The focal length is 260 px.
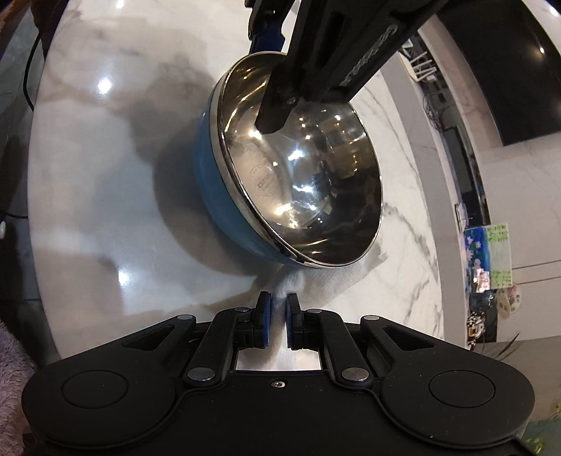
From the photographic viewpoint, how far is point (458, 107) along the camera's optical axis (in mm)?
1515

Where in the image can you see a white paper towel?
(336, 280)

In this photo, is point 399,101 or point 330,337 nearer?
point 330,337

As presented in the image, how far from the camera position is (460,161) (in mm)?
1617

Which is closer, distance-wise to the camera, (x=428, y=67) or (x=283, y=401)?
(x=283, y=401)

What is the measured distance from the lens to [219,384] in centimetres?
5.3

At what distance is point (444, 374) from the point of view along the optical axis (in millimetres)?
50

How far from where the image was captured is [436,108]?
1.664 m

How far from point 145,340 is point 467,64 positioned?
247.4 cm

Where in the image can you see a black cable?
(25, 80)

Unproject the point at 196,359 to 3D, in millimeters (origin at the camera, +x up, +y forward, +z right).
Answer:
(-32, 62, -23)

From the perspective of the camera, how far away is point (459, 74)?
56.01 inches

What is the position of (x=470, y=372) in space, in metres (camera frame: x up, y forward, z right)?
(-0.035, 0.048, 0.050)

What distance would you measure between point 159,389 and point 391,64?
2.188 metres

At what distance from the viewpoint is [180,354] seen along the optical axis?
70 millimetres

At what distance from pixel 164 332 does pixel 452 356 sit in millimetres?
91

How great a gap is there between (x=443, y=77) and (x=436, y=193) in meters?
1.072

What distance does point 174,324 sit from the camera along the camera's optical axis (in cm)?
8.2

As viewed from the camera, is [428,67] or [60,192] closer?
[60,192]
